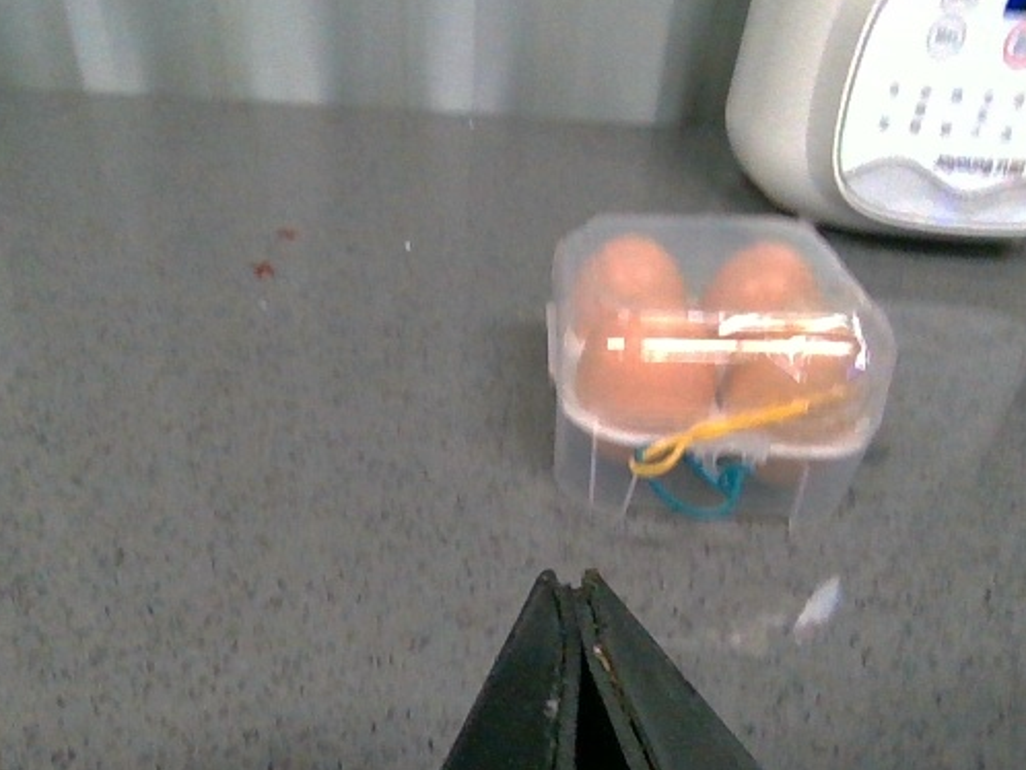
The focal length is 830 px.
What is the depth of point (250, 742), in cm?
18.7
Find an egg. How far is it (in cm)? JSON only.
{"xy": [633, 272], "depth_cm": 27.6}
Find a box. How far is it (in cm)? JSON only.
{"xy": [724, 359], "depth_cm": 23.9}
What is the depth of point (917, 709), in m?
0.204
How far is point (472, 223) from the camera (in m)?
0.470
